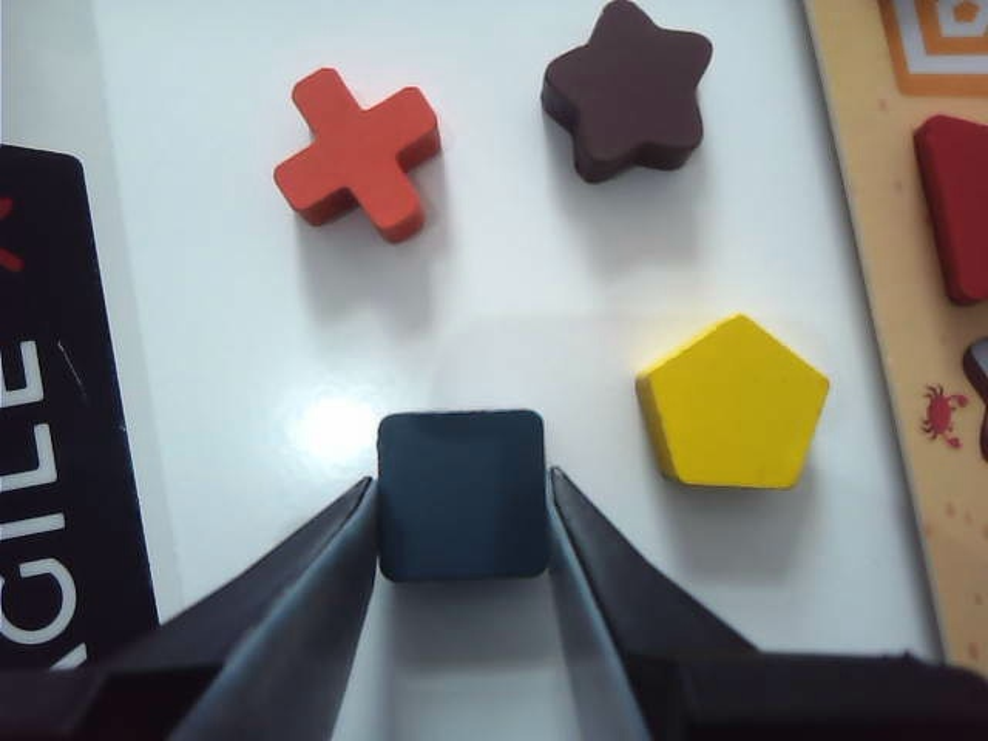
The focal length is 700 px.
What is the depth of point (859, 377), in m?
0.145
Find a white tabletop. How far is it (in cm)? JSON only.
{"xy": [510, 324], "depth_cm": 14.9}
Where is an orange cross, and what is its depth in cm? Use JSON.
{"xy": [358, 153], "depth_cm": 13.7}
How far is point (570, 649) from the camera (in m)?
0.116
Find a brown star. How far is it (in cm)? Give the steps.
Location: (625, 91)
Edges: (544, 84), (697, 101)
Apparent span = √((697 - 544)² + (101 - 84)²) = 154 px
True span ≈ 3.0 cm
Depth = focal length × true span / apparent span = 700 × 3.0 / 154 = 13.6 cm
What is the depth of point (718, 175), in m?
0.148
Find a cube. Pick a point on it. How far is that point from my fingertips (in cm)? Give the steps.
Where the fingertips would meet: pixel (460, 492), depth ≈ 13.7 cm
Cube: pixel (462, 493), depth ≈ 13.2 cm
Forward = object depth - fingertip depth = 13.2 - 13.7 = -0.5 cm
Right of the fingertips ≈ 0.1 cm
Down from the fingertips ≈ -0.1 cm
Distance = √(forward² + right² + down²) = √((-0.5)² + 0.1² + (-0.1)²) = 0.5 cm
